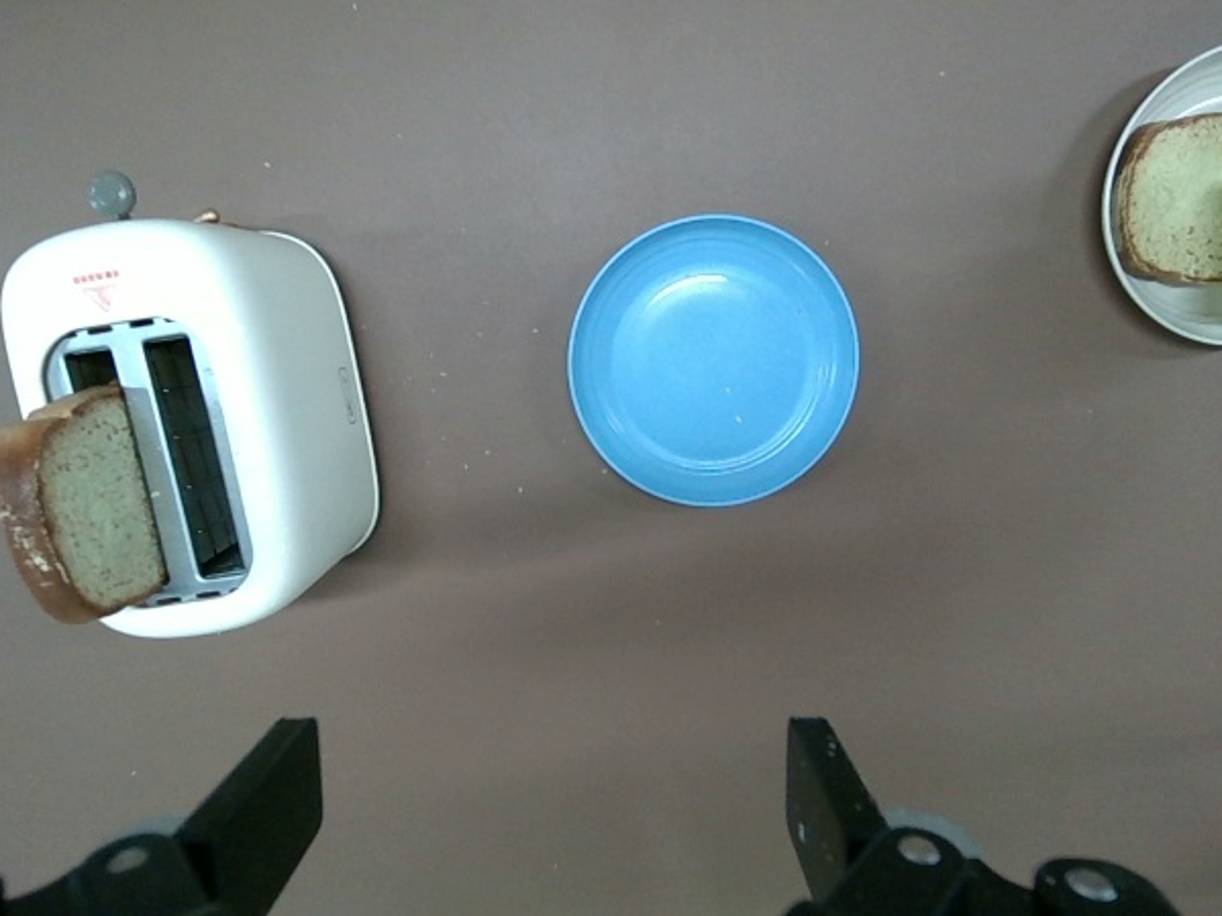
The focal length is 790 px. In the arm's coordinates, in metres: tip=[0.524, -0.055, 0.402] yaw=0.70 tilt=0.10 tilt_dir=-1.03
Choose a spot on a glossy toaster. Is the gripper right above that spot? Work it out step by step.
Glossy toaster: at (251, 376)
Going straight down, the gripper lands at: (600, 416)
Offset right in the image ~ -0.177 m
Offset up in the image ~ 0.049 m
Image right, in the arm's axes = (cos(yaw), sin(yaw)) = (cos(0.70), sin(0.70)) = (0.765, 0.644)
Image up, in the arm's axes = (-sin(yaw), cos(yaw)) = (-0.644, 0.765)
Move = offset right * image right + offset up * image up = -0.177 * (0.765, 0.644) + 0.049 * (-0.644, 0.765) = (-0.167, -0.077) m
Target = tip + move = (0.524, -0.055) + (-0.167, -0.077) = (0.357, -0.132) m
Distance to move = sqrt((-0.167)**2 + (-0.077)**2) = 0.184 m
Lined up (within 0.02 m)? 0.184 >= 0.02, so no
